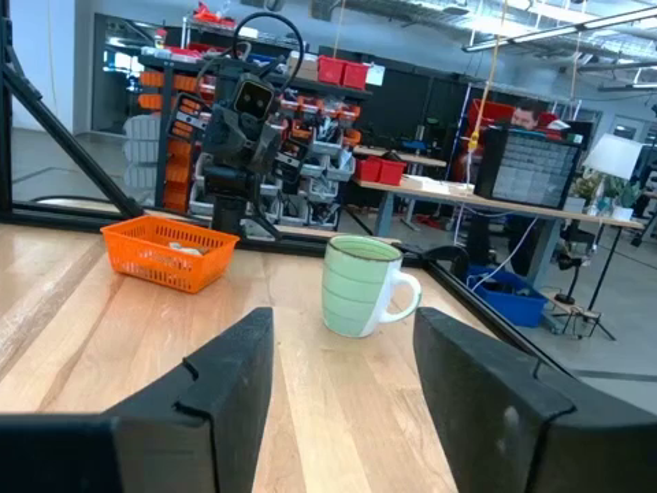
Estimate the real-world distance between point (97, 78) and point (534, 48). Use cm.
Approximately 458.1 cm.
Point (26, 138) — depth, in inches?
Approximately 145.3 in.
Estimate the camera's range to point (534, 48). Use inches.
Approximately 188.7 in.
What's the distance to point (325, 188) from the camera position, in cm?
Approximately 223.4 cm.
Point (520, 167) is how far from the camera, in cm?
Approximately 246.9 cm.
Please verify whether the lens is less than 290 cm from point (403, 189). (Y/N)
Y.
